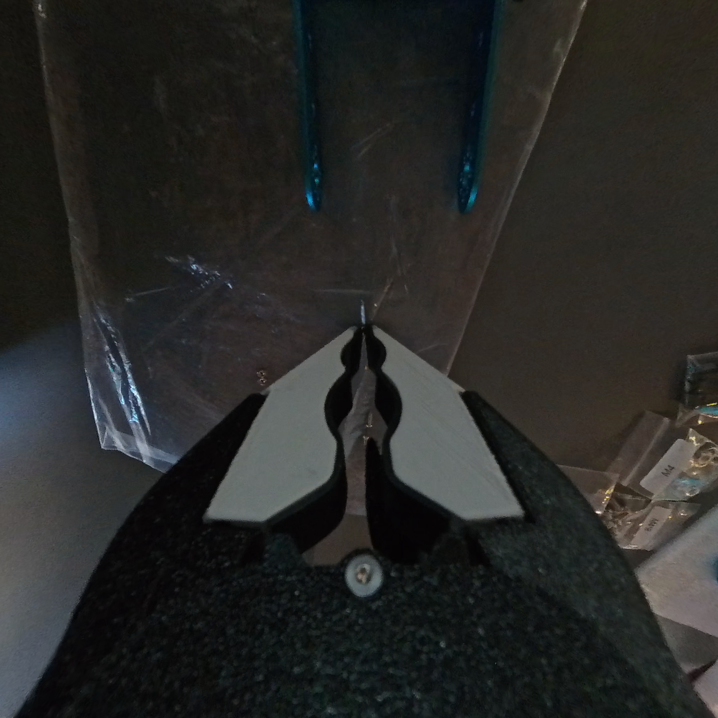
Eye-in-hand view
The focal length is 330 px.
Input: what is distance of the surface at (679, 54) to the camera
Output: approximately 10.7 cm
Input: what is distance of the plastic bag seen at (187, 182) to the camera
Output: approximately 13.5 cm
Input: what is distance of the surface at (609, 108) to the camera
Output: approximately 11.5 cm
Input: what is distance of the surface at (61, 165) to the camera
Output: approximately 13.6 cm
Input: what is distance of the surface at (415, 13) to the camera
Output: approximately 10.9 cm
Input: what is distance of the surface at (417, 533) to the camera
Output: approximately 7.1 cm
